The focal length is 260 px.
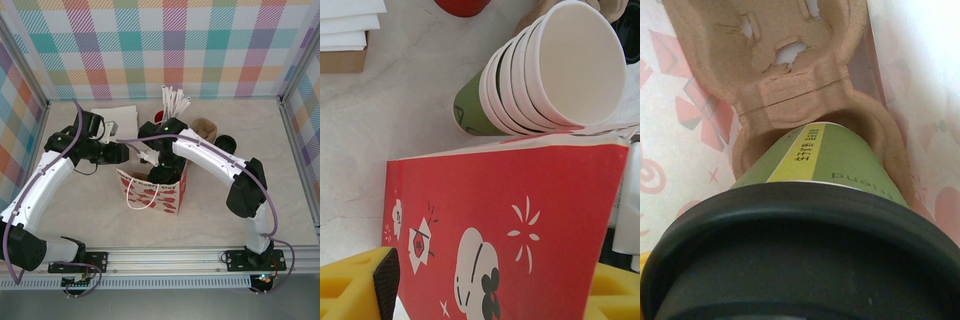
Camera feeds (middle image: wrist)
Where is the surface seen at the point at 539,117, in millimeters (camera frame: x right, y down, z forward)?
(41, -30, 185)

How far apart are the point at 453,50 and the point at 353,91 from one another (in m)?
0.134

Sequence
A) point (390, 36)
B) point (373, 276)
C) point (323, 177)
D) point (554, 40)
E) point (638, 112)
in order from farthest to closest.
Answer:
point (638, 112)
point (390, 36)
point (323, 177)
point (554, 40)
point (373, 276)

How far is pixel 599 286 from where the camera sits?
71 millimetres

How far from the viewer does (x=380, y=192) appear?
281 millimetres

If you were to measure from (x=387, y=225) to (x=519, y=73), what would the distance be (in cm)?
19.1

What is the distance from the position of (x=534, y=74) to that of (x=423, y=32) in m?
0.202

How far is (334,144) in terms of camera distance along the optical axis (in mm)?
260

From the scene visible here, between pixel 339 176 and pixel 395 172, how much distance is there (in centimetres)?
6.9

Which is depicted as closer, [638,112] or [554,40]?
[554,40]

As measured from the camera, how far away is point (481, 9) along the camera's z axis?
13.25 inches

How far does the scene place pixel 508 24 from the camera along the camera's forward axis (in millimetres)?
368

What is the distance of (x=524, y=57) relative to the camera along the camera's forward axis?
0.565 feet

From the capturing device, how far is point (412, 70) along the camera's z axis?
30.1cm

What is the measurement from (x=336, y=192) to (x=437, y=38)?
214 mm

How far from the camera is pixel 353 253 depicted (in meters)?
0.266

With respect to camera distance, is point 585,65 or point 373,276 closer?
point 373,276

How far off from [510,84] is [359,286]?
0.158 m

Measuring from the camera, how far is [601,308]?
5.7 centimetres

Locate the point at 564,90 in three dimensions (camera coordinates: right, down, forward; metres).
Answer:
(0.068, -0.056, 0.216)

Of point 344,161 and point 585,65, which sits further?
point 344,161

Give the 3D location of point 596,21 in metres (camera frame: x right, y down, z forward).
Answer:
(0.085, -0.102, 0.198)

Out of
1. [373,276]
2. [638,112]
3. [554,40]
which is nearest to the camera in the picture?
[373,276]
